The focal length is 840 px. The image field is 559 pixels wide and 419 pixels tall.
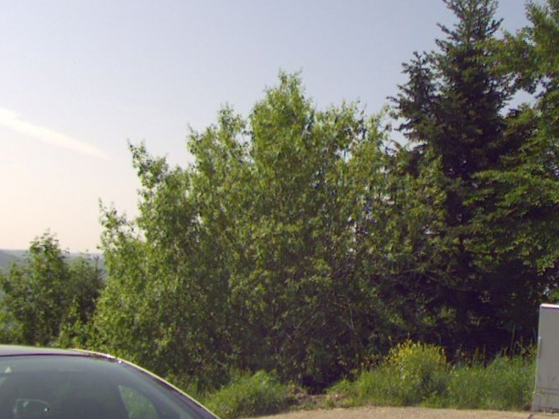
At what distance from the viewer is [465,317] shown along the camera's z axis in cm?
1865

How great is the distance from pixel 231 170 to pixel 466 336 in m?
6.85

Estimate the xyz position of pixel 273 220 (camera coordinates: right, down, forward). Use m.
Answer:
(-0.11, 0.23, 15.95)

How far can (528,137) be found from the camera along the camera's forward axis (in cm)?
1785

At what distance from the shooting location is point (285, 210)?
1534 cm

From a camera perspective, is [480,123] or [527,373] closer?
[527,373]

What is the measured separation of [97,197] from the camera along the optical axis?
59.4 feet

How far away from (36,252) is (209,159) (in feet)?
53.1

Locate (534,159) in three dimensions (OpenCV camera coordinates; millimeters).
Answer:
(5118, -955, 17120)

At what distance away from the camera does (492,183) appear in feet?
55.2

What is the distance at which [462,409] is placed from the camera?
1051cm

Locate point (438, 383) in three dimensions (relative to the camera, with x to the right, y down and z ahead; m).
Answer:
(2.16, 2.28, 11.31)

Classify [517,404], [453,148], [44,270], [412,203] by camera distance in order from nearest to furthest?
1. [517,404]
2. [412,203]
3. [453,148]
4. [44,270]

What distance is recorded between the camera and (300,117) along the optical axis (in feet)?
52.2

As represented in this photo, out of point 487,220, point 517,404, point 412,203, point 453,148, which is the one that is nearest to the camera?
point 517,404

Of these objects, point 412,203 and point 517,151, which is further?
point 517,151

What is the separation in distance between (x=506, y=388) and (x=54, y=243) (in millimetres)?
21117

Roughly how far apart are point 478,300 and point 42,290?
16.0 m

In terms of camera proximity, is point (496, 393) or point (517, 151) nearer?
point (496, 393)

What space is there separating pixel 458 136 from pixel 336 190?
402cm

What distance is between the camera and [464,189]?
1714cm

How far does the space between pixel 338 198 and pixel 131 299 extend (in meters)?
4.05

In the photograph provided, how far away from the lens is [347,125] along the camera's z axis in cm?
1765
